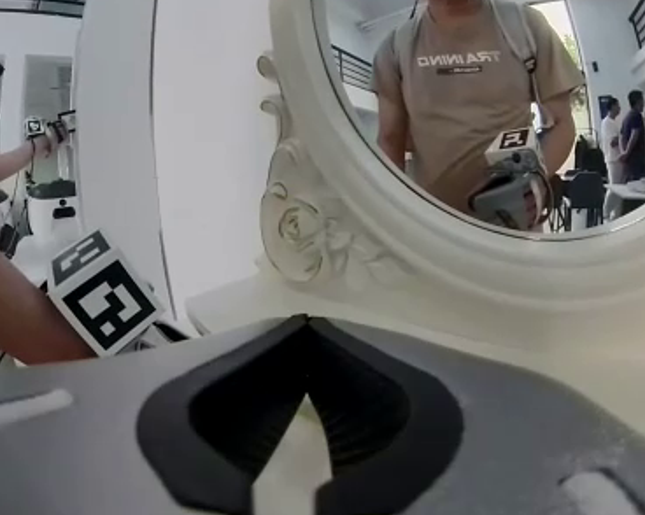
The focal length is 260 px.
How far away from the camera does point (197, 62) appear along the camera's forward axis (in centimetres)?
42.6

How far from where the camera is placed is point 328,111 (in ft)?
0.805

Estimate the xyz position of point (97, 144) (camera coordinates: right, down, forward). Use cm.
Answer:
(-64.0, -28.3, 55.4)

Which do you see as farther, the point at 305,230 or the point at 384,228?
the point at 305,230

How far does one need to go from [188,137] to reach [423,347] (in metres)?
0.629

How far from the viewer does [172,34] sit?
472mm

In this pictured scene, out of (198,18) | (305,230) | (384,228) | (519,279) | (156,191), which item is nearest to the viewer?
(519,279)

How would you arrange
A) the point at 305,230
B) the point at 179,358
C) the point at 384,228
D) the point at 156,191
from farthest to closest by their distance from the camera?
1. the point at 156,191
2. the point at 305,230
3. the point at 384,228
4. the point at 179,358

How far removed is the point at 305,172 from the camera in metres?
0.293

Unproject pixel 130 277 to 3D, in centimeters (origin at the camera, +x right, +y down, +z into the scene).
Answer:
(-14.4, 2.2, 17.7)

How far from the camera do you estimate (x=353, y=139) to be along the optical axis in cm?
24.2

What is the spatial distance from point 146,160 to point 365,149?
2.402 feet

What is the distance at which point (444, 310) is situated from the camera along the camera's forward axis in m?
0.242

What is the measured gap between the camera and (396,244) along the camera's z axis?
23.6cm

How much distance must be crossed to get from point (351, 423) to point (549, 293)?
174mm

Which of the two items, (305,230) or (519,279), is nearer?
(519,279)

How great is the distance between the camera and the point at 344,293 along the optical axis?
1.032ft

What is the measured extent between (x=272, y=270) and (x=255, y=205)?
0.126 metres

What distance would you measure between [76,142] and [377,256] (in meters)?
0.835

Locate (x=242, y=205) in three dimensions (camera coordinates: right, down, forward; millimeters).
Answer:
(-146, -91, 462)

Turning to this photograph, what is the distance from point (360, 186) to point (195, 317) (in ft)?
0.792

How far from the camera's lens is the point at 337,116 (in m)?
0.245

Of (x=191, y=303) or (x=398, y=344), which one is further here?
(x=191, y=303)
